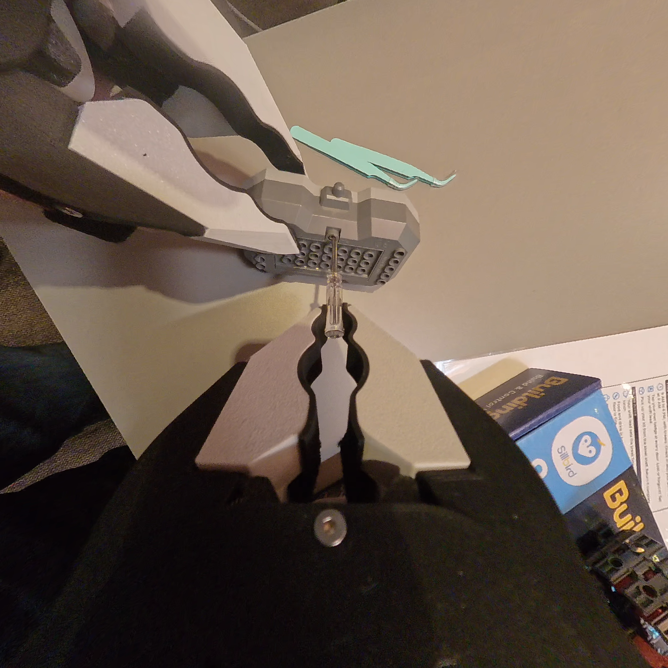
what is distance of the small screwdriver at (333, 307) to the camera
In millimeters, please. 131
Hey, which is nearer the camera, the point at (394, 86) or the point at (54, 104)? point at (54, 104)
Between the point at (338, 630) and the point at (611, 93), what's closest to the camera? point at (338, 630)
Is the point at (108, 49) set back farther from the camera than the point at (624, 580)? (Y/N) N
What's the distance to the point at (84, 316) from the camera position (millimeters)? 188
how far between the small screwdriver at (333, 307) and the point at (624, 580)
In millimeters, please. 220
